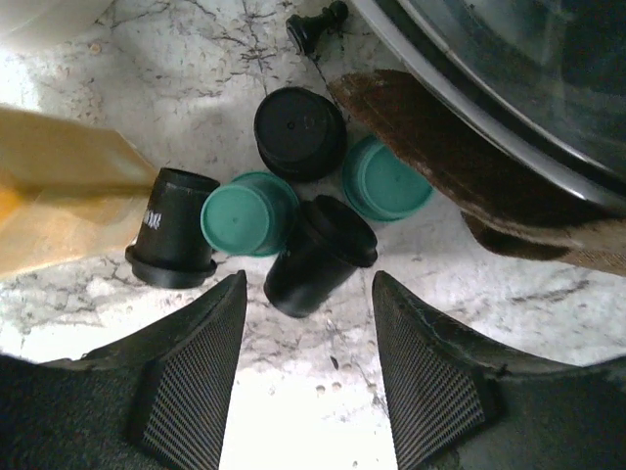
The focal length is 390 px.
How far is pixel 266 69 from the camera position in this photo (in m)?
0.162

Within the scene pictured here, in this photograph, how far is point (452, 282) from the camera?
163 millimetres

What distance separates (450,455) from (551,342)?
0.115 m

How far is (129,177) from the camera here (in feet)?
0.485

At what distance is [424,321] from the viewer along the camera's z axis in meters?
0.094

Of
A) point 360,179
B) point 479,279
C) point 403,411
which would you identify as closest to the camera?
point 403,411

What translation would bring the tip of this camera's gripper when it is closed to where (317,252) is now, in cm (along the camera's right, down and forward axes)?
(0.6, -1.3, -1.3)

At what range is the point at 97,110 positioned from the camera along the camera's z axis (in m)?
0.175

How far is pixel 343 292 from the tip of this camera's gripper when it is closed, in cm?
2.9

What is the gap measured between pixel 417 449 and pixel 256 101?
141 millimetres

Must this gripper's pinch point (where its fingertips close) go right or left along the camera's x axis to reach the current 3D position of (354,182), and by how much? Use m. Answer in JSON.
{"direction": "right", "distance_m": 0.020}

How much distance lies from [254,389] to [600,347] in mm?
152

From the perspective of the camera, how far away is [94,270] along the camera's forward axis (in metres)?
0.185

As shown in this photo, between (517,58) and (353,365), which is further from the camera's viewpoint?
(353,365)

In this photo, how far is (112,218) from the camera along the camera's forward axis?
142 millimetres

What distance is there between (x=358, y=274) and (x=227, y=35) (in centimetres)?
11.7

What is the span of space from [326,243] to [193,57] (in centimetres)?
10.4

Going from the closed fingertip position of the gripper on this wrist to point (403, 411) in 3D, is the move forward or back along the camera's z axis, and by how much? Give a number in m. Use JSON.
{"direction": "back", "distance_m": 0.048}

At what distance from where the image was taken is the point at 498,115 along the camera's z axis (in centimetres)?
7.6

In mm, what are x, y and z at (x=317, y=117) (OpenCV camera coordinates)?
(1, -38, 123)

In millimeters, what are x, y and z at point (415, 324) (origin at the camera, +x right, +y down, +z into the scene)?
(24, 21, 92)

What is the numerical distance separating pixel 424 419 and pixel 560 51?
0.462 ft

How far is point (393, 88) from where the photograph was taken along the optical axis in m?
0.115

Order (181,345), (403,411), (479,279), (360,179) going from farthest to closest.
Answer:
(479,279) > (360,179) > (403,411) > (181,345)

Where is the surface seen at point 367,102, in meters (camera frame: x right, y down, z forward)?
(0.016, -0.040, 0.115)
